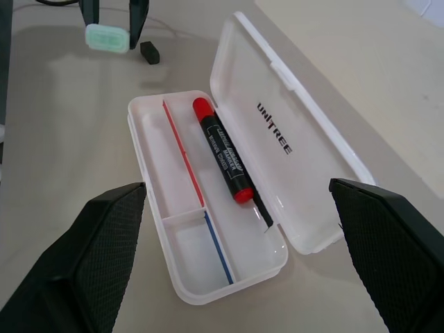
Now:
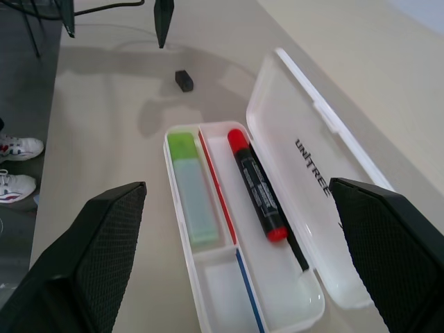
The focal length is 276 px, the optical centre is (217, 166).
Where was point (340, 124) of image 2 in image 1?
[295, 82]
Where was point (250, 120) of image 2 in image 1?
[214, 87]
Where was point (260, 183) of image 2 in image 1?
[226, 148]
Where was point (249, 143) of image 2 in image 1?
[214, 111]
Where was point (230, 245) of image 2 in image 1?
[198, 208]
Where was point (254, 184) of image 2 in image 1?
[220, 149]
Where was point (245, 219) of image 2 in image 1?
[212, 183]
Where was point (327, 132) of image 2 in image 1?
[284, 91]
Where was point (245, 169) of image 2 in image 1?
[210, 136]
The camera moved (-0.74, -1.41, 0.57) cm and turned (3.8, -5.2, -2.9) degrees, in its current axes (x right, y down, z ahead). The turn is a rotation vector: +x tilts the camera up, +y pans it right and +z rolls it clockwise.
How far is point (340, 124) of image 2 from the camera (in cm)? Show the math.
Same point in image 1: (295, 82)
Lens distortion: small
Corrected for the turn = (295, 82) rotated by (-3.8, 5.2, 2.9) degrees = (325, 104)
Disparity in y = 104 - 124 = -20 px
Pixels from centre = 104 - 166 = -62 px
Depth = (focal length * move down - pixels from centre * move ahead) / disparity = (276 * (-1.41) - (-62) * 0.57) / (-20) = (-389.16 - (-35.34)) / (-20) = -353.82 / (-20) = 17.7 cm
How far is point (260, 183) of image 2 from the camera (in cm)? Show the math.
Same point in image 1: (226, 148)
Lens distortion: small
Corrected for the turn = (226, 148) rotated by (-3.8, 5.2, 2.9) degrees = (252, 167)
Disparity in y = 167 - 183 = -16 px
Pixels from centre = 167 - 166 = 1 px
Depth = (focal length * move down - pixels from centre * move ahead) / disparity = (276 * (-1.41) - 1 * 0.57) / (-16) = (-389.16 - 0.57) / (-16) = -389.73 / (-16) = 24.4 cm
